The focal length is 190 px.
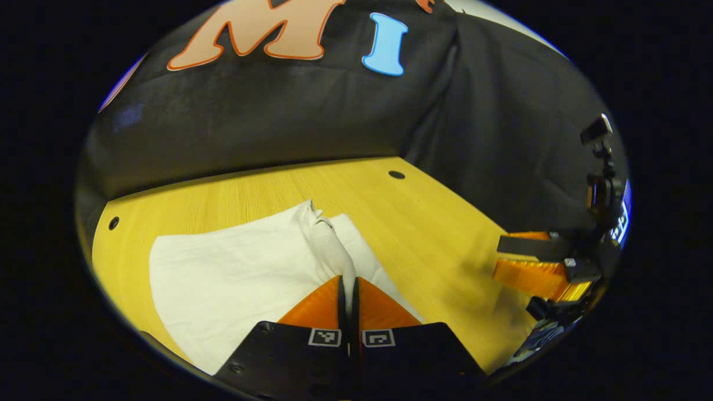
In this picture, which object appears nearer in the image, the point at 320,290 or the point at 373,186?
the point at 320,290

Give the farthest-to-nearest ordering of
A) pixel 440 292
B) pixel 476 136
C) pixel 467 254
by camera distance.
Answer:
pixel 476 136
pixel 467 254
pixel 440 292

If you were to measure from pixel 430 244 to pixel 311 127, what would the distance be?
1.355 feet

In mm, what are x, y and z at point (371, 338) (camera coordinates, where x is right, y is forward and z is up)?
(7, 59, -67)

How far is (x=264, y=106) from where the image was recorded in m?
0.334

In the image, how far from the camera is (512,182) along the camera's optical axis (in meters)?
0.533

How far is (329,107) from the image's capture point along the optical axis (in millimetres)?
421

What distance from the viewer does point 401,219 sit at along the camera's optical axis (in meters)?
0.376

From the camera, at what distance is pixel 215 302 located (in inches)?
5.38

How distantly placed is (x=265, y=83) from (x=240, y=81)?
5.9 cm

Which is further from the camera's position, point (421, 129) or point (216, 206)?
point (421, 129)

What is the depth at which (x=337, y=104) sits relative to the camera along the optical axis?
0.426 meters

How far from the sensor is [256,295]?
161mm

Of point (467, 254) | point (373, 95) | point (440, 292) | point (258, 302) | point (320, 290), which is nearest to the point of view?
point (320, 290)

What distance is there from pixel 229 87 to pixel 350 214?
1.321 feet

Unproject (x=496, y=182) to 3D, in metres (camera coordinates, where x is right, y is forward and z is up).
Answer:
(0.550, 0.584, 0.082)

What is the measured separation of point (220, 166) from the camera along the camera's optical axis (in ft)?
1.211

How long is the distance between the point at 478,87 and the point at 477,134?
0.800 ft

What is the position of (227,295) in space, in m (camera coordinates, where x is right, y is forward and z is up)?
(-0.148, 0.150, -0.124)

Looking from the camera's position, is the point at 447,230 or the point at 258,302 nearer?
the point at 258,302

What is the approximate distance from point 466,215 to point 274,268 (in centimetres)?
47.1

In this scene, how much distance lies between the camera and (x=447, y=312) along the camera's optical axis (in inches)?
8.09

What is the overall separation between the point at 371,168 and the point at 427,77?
463 millimetres
